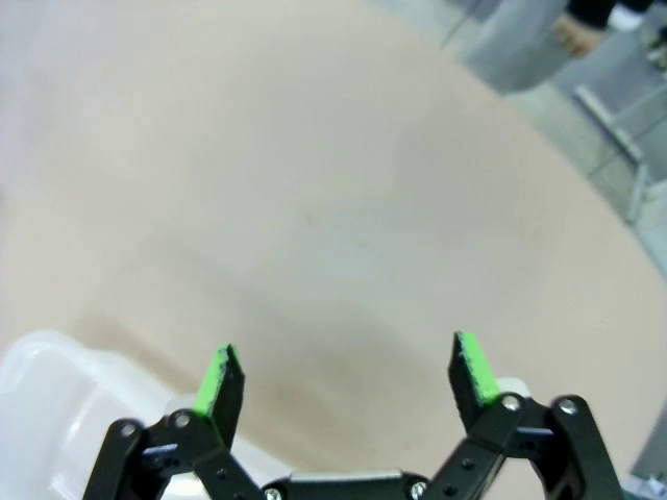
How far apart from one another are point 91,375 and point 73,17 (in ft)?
1.203

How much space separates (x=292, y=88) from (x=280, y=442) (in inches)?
11.14

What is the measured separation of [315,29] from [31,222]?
30.7cm

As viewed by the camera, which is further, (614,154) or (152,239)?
(614,154)

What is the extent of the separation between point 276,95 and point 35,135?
0.233 meters

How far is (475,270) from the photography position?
0.970 ft

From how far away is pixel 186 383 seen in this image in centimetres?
25.6

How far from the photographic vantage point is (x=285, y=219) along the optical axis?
0.280 metres

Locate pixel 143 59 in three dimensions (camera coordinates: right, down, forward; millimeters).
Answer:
(-174, -180, 280)

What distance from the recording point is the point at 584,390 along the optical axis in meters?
0.298

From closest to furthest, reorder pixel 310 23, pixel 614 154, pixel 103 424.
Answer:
pixel 103 424
pixel 310 23
pixel 614 154

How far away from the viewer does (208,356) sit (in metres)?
0.261

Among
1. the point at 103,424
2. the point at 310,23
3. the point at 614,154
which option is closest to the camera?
the point at 103,424

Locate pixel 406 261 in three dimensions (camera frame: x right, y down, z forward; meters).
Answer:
(0.056, 0.003, 0.288)

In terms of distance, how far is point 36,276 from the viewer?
0.812ft

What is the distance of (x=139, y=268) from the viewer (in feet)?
0.856

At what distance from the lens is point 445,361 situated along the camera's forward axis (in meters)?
0.283

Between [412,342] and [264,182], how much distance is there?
0.546 ft

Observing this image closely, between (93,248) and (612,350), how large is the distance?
49.3 centimetres

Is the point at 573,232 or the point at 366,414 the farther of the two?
the point at 573,232

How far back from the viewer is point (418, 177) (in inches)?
11.73

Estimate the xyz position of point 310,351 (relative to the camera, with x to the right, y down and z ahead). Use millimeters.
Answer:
(-18, 69, 271)
